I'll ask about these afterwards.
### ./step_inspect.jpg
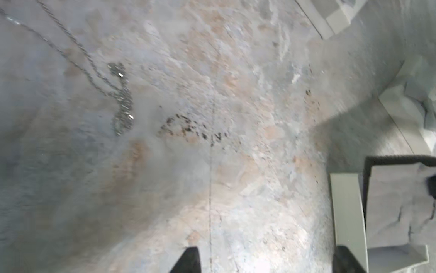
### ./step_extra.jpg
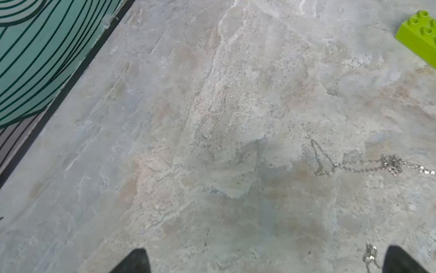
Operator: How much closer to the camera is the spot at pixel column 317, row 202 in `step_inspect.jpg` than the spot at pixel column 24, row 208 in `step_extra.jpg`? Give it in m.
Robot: 0.040 meters
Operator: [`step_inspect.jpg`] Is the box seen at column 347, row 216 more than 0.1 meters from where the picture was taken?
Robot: yes
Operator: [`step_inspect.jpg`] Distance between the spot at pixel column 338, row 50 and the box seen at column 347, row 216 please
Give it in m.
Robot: ~0.145 meters
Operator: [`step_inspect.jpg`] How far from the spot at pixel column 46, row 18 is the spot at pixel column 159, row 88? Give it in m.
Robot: ~0.073 meters
